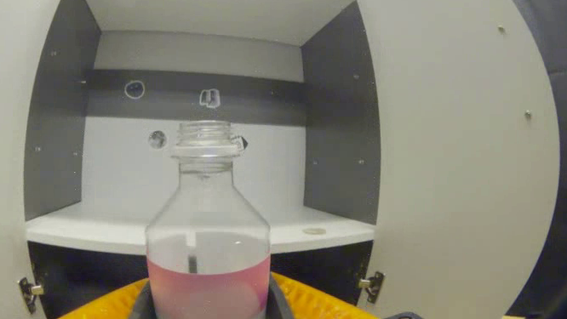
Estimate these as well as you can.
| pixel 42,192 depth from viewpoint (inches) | 10.9 |
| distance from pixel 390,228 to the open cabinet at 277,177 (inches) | 13.2 |
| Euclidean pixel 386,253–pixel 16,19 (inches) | 23.0 |
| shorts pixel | no shorts visible |
